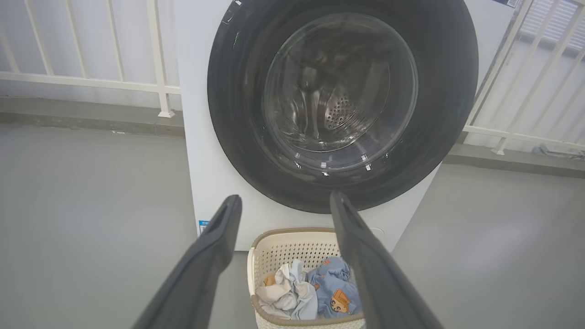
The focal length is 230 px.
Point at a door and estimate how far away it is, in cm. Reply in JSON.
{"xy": [228, 114], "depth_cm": 40.4}
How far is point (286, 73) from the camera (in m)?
0.422
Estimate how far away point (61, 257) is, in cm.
54.9
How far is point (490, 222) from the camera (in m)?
0.923
